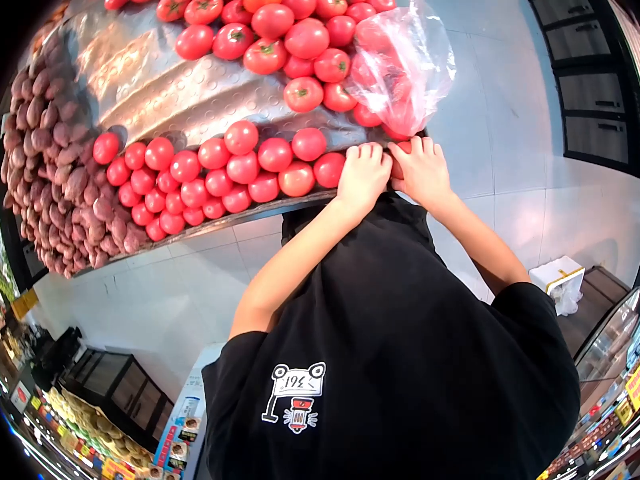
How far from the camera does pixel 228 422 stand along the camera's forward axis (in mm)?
198

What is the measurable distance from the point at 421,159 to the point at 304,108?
0.775ft

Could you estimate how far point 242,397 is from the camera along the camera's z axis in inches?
8.77

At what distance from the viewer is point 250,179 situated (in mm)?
493

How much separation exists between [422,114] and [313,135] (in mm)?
209

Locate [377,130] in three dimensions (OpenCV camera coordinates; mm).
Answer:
(124, -247, 503)

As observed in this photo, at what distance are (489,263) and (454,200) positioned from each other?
0.422ft

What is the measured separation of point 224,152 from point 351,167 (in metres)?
0.26

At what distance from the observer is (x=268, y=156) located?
45.4 centimetres

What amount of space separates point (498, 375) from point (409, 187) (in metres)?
0.36

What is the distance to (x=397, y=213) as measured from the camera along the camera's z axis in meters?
0.51

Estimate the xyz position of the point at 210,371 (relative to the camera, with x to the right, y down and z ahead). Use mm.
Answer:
(-177, 200, 317)

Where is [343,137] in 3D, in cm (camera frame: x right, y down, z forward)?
(4.7, -21.7, 48.7)

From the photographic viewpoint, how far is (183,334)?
6.173 feet

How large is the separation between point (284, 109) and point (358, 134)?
0.542ft

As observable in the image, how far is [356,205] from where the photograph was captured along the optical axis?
427 mm

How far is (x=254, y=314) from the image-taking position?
372mm

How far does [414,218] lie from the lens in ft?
1.66
